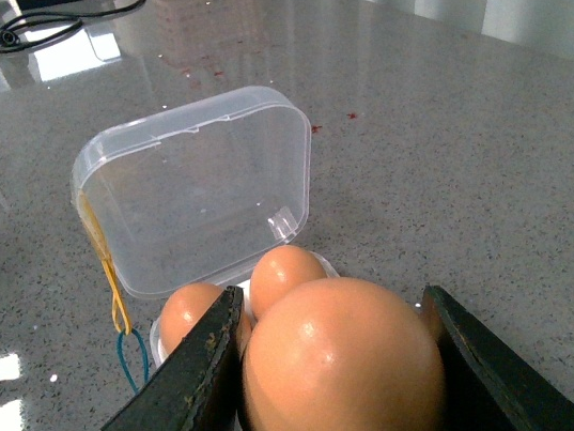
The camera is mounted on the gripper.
farther of the point at <13, 66> and the point at <11, 257>: The point at <13, 66>
the point at <22, 107> z-depth: 21.2 inches
nearest to cam (the point at <25, 4>|the point at <174, 324>): The point at <174, 324>
distance the point at <451, 218> to the point at <146, 317>: 8.7 inches
the point at <451, 218> observed depth: 12.2 inches
depth to the point at <146, 317>: 10.5 inches
